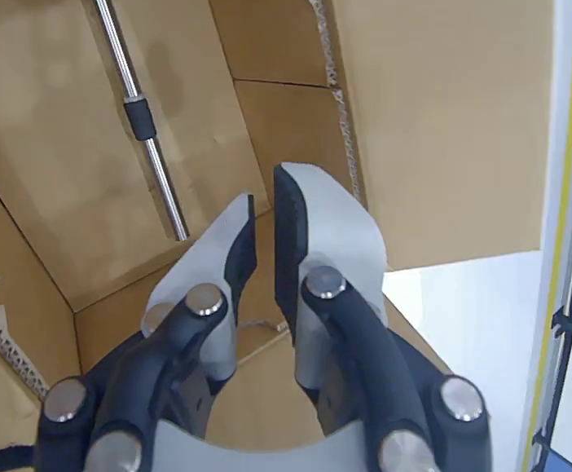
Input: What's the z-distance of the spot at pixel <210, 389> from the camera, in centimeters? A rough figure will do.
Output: 10 cm
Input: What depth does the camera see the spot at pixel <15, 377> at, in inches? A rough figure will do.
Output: 8 in
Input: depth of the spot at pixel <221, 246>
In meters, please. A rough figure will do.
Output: 0.11 m
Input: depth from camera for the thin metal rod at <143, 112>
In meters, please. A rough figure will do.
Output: 0.31 m
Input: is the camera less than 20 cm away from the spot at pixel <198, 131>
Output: no
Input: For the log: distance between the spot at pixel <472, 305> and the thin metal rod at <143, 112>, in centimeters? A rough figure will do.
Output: 207 cm
